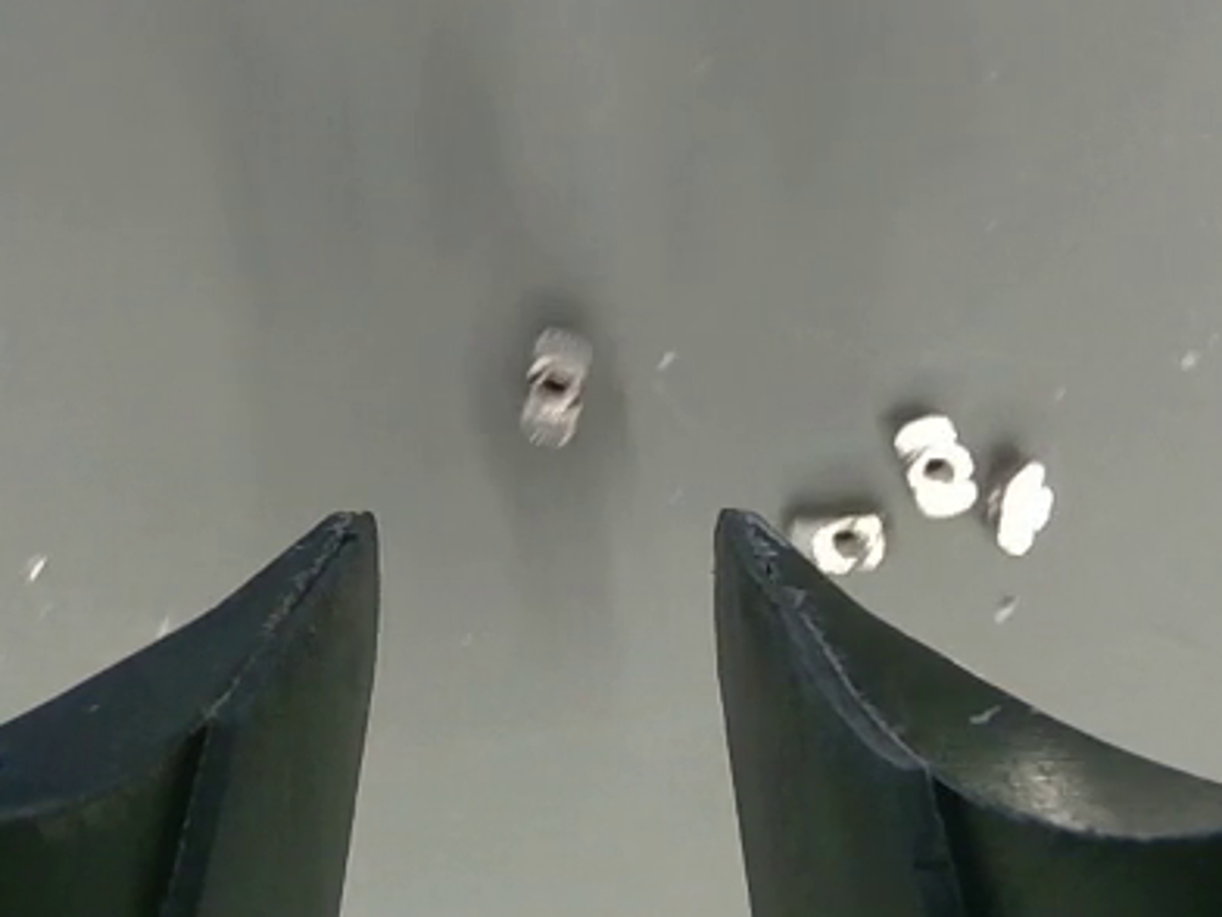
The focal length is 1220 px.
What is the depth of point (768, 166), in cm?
16.8
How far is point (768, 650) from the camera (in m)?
0.11
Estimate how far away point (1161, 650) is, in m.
0.19
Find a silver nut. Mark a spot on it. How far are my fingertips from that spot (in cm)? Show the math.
Where the fingertips would meet: at (541, 543), depth ≈ 14.9 cm
Silver nut: at (930, 447), depth ≈ 17.6 cm
Ahead = object depth − fingertip depth = 17.6 − 14.9 = 2.7 cm
Right of the fingertips ≈ 5.7 cm
Down from the fingertips ≈ -1.0 cm
Straight-line distance = √(ahead² + right² + down²) = √(2.7² + 5.7² + (-1.0)²) = 6.4 cm
